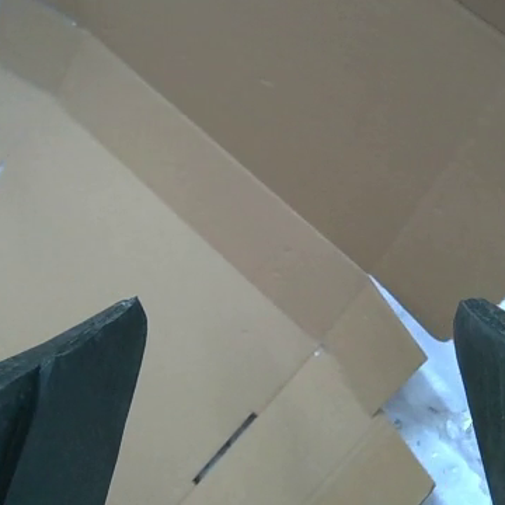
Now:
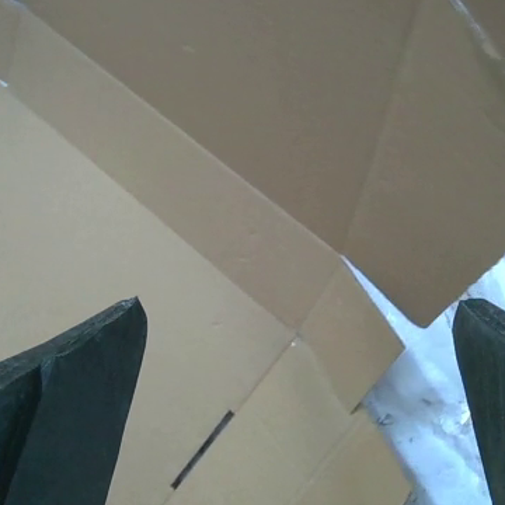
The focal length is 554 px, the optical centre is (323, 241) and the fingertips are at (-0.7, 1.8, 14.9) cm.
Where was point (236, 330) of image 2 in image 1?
[264, 338]
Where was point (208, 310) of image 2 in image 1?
[238, 318]
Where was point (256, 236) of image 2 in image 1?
[290, 253]
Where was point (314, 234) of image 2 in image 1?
[347, 254]
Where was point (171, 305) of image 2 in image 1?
[201, 313]
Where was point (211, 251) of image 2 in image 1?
[246, 263]
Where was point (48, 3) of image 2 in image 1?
[115, 26]
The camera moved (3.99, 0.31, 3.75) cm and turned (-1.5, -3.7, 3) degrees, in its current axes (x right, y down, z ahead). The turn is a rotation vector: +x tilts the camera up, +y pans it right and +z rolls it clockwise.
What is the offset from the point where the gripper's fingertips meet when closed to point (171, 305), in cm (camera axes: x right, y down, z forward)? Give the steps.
Same point in image 1: (201, 313)
Lens distortion: small
Corrected for the turn = (201, 313) rotated by (1.5, 3.7, -3) degrees = (242, 303)
Shift in x = 242 - 171 = 71 px
Pixels from centre = 242 - 323 = -81 px
Depth = (focal length · move right - pixels from centre · move ahead) / shift = (554 · 3.99 - (-81) · 3.75) / 71 = (2210.46 - (-303.75)) / 71 = 2514.21 / 71 = 35.4 cm
Right of the camera = (x - centre x) · depth / focal length = (171 - 323) · 35.4 / 554 = -9.7 cm
Down from the camera = (y - centre y) · depth / focal length = (305 - 241) · 35.4 / 554 = 4.1 cm
Offset = (right, down, depth) - fingertips = (-9.7, 4.1, 35.4) - (-0.7, 1.8, 14.9) = (-9.0, 2.3, 20.5) cm
Between the fingers? no
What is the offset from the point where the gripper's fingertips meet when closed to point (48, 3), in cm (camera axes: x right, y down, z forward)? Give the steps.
Same point in image 1: (115, 26)
Lens distortion: small
Corrected for the turn = (115, 26) rotated by (1.5, 3.7, -3) degrees = (142, 24)
Shift in x = 142 - 48 = 94 px
Pixels from centre = 142 - 323 = -181 px
Depth = (focal length · move right - pixels from centre · move ahead) / shift = (554 · 3.99 - (-181) · 3.75) / 94 = (2210.46 - (-678.75)) / 94 = 2889.21 / 94 = 30.7 cm
Right of the camera ≈ -15.5 cm
Down from the camera ≈ -13.3 cm
Offset = (right, down, depth) - fingertips = (-15.5, -13.3, 30.7) - (-0.7, 1.8, 14.9) = (-14.8, -15.1, 15.8) cm
Between the fingers? no
